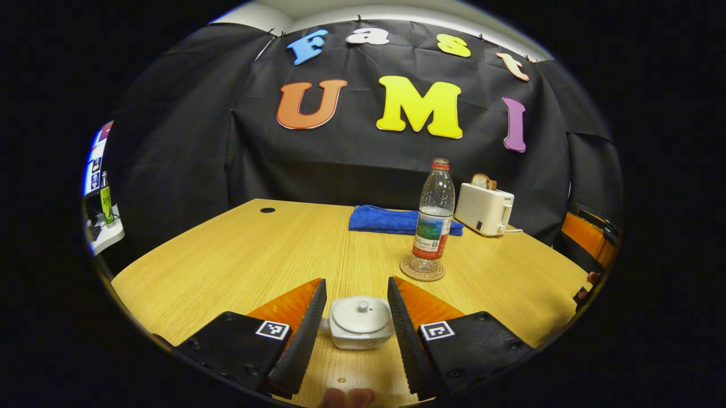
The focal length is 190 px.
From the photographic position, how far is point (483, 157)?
1.798ft

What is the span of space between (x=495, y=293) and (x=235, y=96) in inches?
45.80

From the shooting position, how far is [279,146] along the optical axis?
23.79 inches

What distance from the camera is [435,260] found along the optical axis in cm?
27.8

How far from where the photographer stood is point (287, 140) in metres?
0.600

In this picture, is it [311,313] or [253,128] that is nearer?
[311,313]

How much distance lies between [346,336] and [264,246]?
0.275m

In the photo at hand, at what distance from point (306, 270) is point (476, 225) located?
0.486 meters

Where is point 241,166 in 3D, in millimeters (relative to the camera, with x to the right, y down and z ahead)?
(-526, -195, 635)

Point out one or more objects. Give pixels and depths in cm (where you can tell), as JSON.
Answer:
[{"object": "water bottle", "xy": [435, 218]}, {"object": "coaster", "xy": [422, 271], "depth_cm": 27.2}]

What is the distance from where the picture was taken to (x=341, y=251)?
326 millimetres

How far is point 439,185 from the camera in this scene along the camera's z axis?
0.253 m

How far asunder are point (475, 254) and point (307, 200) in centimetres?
57.3

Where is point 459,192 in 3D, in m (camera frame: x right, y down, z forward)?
(0.361, -0.057, 0.599)

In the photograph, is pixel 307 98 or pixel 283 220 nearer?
pixel 283 220

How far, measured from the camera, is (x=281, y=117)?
0.589m

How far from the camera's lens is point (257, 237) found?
336mm

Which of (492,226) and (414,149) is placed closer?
(492,226)
